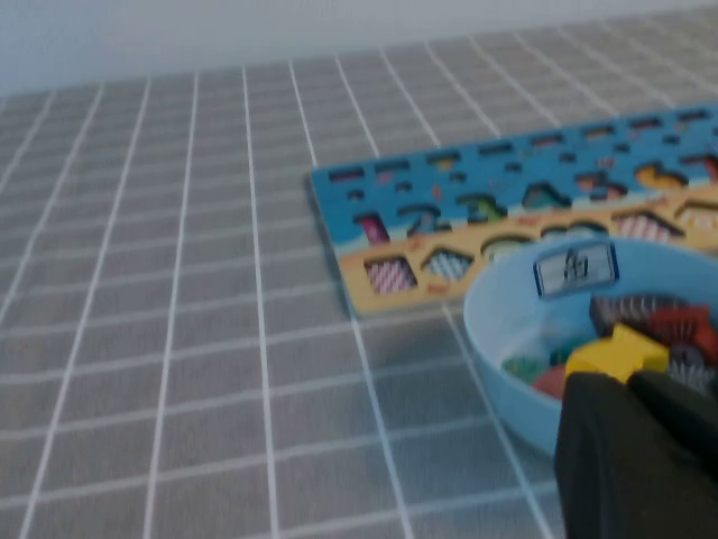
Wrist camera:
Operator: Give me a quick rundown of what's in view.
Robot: A grey tiled surface with pale grout lines fills most of the frame. A blue and tan board with shaped cutouts lies toward the back right, and in front of it is a pale bowl holding several colourful items, including a yellow one. A dark gripper part pokes in at the lower right.
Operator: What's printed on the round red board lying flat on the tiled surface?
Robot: The board lying flat there isn't round and red; it's a straight-edged blue and tan puzzle-like board with shaped cutouts.
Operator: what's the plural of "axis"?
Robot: Axes
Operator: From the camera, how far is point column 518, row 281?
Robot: Approx. 32.0 cm
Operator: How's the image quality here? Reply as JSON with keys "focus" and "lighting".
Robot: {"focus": "soft, slightly blurry", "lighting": "dim, with a cool tint"}
